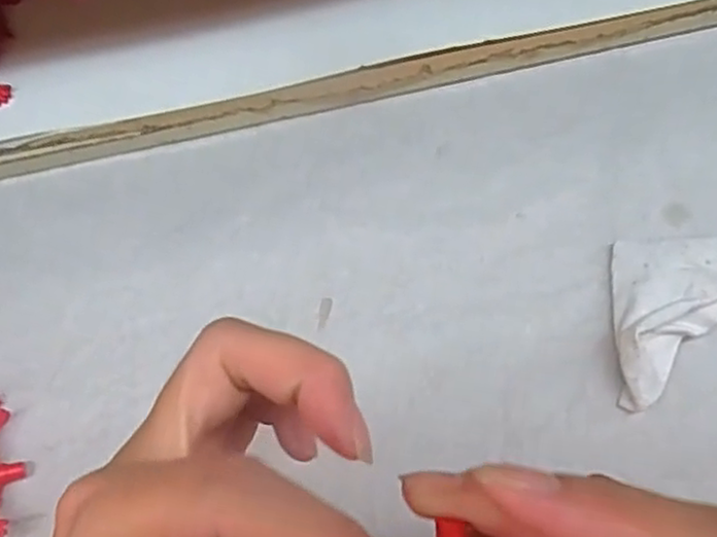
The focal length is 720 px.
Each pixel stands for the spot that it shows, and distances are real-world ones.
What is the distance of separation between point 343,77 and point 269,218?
75 mm

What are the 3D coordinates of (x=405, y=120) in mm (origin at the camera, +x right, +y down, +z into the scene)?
(22, -71, 348)

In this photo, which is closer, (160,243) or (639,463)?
(639,463)

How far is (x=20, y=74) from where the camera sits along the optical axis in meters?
0.33

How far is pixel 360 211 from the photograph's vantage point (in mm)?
331

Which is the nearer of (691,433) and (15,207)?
(691,433)

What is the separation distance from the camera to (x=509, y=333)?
1.027ft

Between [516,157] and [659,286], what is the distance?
0.09 m

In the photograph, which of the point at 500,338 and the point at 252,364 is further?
the point at 500,338

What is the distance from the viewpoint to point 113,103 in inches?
12.88

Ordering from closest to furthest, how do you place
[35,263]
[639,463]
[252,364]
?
1. [252,364]
2. [639,463]
3. [35,263]

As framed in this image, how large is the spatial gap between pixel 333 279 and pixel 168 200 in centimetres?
8.5

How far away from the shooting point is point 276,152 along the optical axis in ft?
1.11

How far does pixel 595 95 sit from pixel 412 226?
11.3 cm

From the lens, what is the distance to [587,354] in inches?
12.11

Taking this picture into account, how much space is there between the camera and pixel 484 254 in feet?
1.07

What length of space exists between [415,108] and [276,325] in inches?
4.96

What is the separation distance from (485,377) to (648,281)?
0.256 feet

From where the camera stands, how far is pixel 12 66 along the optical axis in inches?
13.09

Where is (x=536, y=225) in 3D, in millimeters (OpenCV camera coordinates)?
(80, -19, 330)

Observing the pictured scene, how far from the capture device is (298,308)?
1.029 feet

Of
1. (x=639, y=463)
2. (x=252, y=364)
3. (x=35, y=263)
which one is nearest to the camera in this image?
(x=252, y=364)

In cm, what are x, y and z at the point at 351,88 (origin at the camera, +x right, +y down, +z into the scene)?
(-0.4, -8.4, 33.7)
